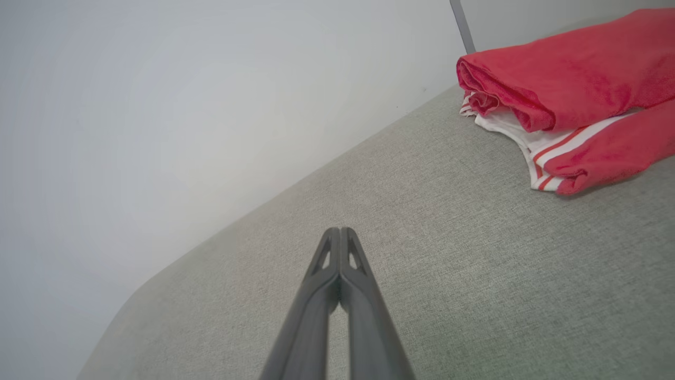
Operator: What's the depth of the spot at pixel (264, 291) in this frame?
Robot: 27.9 cm.
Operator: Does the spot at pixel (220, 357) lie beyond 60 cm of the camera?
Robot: Nope.
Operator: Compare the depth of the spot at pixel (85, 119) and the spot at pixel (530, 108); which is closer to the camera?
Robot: The spot at pixel (530, 108).
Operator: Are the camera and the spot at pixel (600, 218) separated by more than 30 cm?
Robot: Nope.
